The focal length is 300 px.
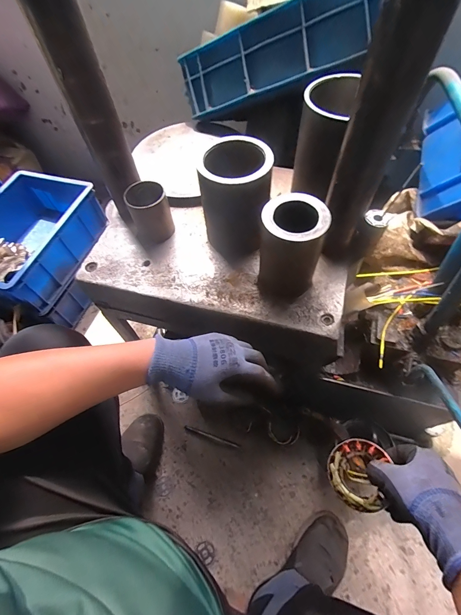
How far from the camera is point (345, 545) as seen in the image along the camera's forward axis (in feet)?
2.104

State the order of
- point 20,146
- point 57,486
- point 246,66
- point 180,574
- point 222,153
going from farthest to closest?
point 20,146 → point 246,66 → point 222,153 → point 57,486 → point 180,574

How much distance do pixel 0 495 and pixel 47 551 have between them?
0.379 feet

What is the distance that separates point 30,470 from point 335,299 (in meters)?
0.484

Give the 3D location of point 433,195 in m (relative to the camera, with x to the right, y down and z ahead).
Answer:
(0.424, -0.233, 0.621)

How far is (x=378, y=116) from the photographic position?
33.5cm

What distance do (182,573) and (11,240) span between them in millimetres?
1052

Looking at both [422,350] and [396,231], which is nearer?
[422,350]

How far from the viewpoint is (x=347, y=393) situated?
2.430 ft

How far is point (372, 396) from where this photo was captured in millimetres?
723

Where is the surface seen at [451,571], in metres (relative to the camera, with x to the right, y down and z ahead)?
(0.206, 0.246, 0.277)

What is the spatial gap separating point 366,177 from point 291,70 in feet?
1.071

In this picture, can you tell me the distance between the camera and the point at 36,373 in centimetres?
34.5

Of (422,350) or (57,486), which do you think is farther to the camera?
(422,350)

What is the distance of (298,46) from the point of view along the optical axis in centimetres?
53.8

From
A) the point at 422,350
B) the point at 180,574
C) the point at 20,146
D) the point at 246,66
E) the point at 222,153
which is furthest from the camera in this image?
the point at 20,146

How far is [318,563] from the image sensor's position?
0.594 meters

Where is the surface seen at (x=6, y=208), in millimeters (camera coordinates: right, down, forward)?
(-724, -318, 961)

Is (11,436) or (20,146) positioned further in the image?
(20,146)

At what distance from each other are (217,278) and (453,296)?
359mm

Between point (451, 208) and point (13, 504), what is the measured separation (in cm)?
85.8

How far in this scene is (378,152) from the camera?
0.364 m

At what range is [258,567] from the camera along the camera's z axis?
65.6 cm
